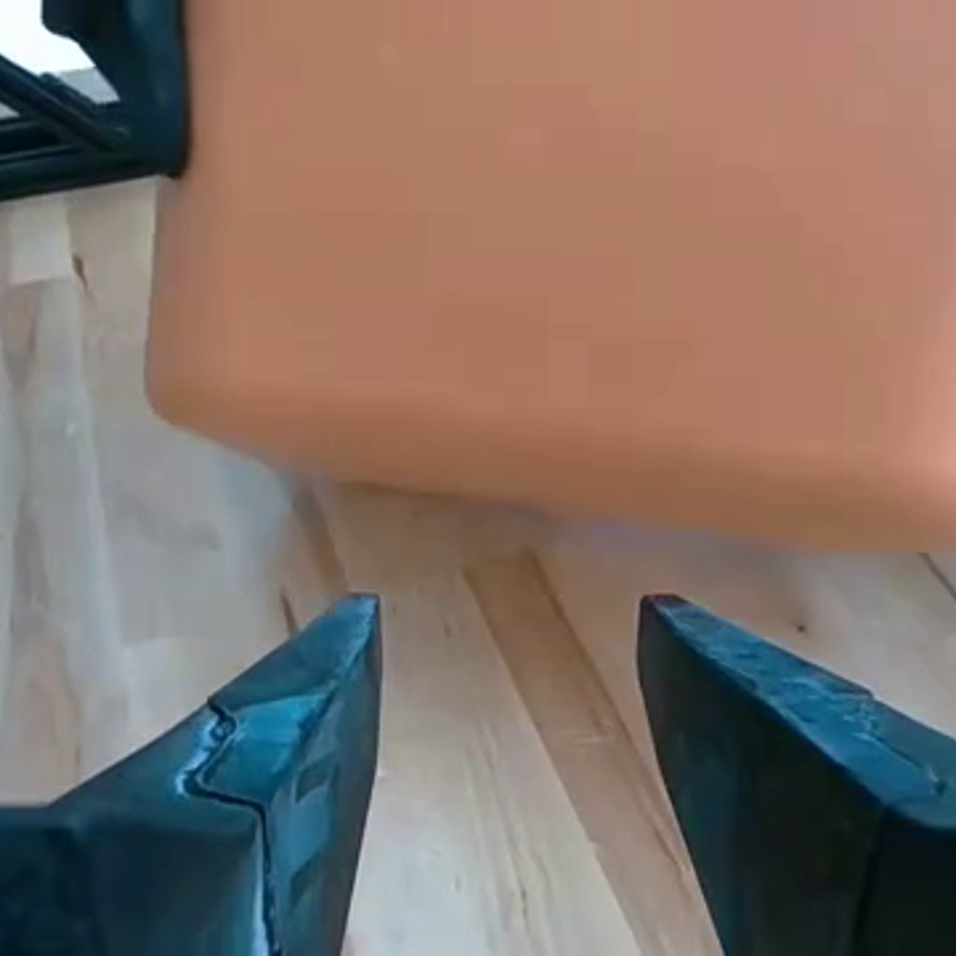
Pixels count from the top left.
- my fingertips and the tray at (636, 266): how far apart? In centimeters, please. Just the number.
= 12.0
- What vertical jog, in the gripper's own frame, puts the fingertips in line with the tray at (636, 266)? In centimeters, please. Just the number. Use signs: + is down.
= -3.2
